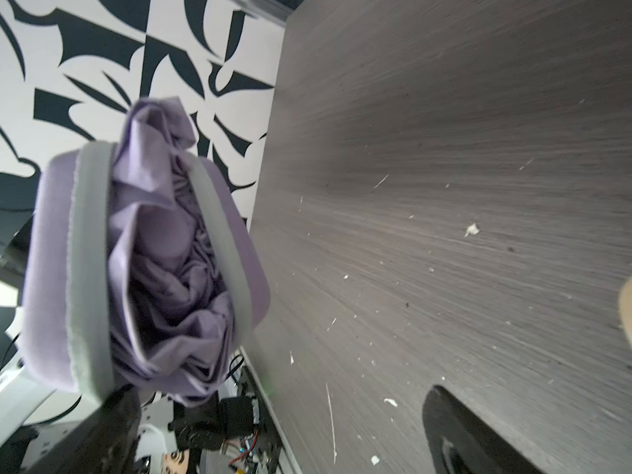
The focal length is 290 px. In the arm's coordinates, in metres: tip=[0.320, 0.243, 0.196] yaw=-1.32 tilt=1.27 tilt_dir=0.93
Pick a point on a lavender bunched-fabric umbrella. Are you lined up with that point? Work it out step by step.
Lavender bunched-fabric umbrella: at (124, 253)
Where the gripper would land if lowered vertically: (570, 383)
Gap right in the picture ≈ 0.009 m, ignoring height (the point only appears left of the landing spot because of the viewpoint)
Gap up in the picture ≈ 0.035 m
Picture right, in the arm's axes = (cos(yaw), sin(yaw)) = (cos(-1.32), sin(-1.32)) = (0.248, -0.969)
Picture up, in the arm's axes = (-sin(yaw), cos(yaw)) = (0.969, 0.248)
Move = gap right × picture right + gap up × picture up = 0.009 × (0.248, -0.969) + 0.035 × (0.969, 0.248) = (0.036, 0.000) m
New position = tip + move = (0.320, 0.243) + (0.036, 0.000) = (0.356, 0.243) m
Distance to move = √(0.036² + 0.000²) = 0.036 m
Lined up (within 0.02 m)? 0.036 ≥ 0.02, so no
